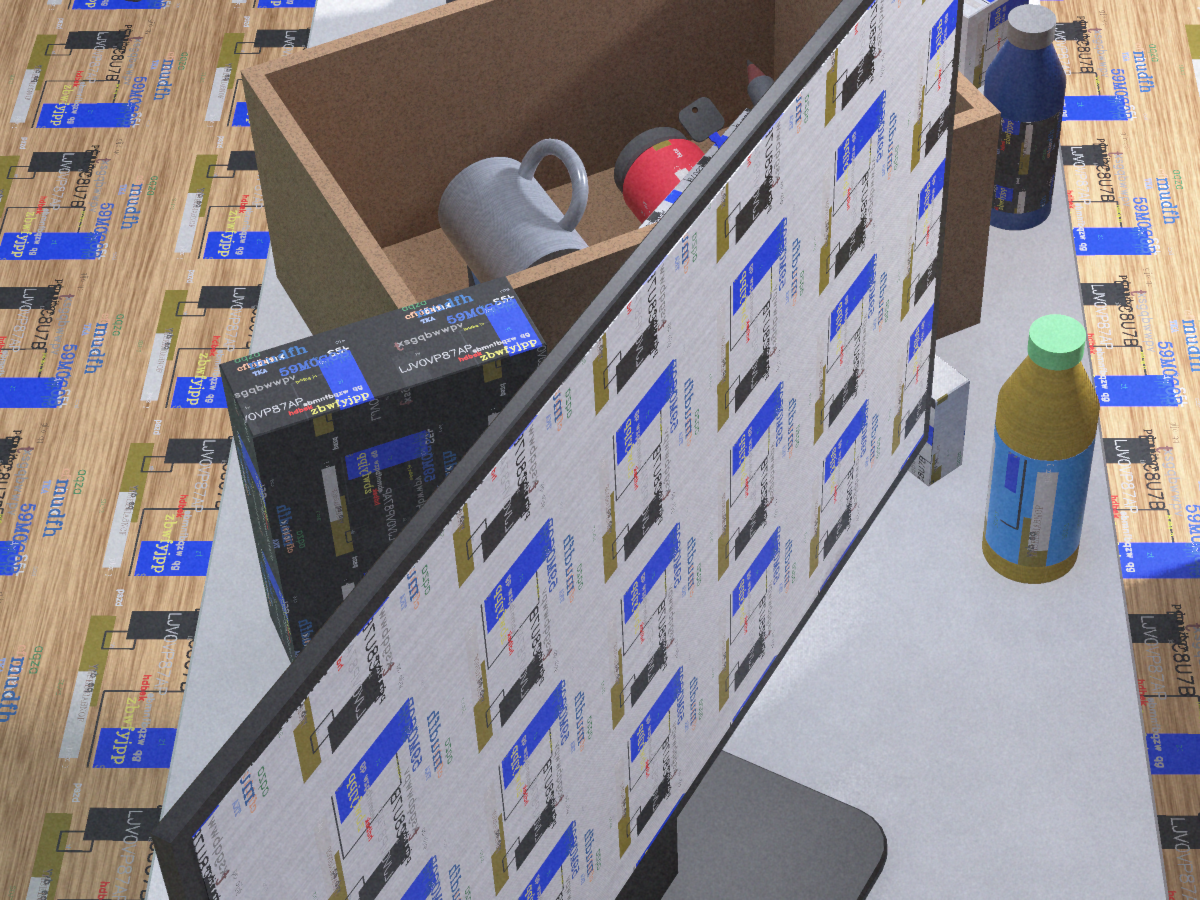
Of the bottle at pixel column 1026, row 118 and the spot at pixel column 1157, row 606, which lies nearer to the camera? Format: JSON -> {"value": "bottle at pixel column 1026, row 118"}
What's the difference between how far the mug at pixel column 512, row 213 is and how far the spot at pixel column 842, row 61 is from the camera? Give it in metres. Format: JSON -> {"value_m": 0.46}
Which one is deeper in the image, the spot at pixel column 784, row 821 or the key at pixel column 702, row 121? Format: JSON -> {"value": "key at pixel column 702, row 121"}
Where along the depth axis is the spot at pixel column 320, row 401, counting from the camera? Give it in metres. Format: JSON -> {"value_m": 1.28}
depth from camera for the spot at pixel column 725, row 508
Give it in metres. Format: JSON -> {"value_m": 1.14}
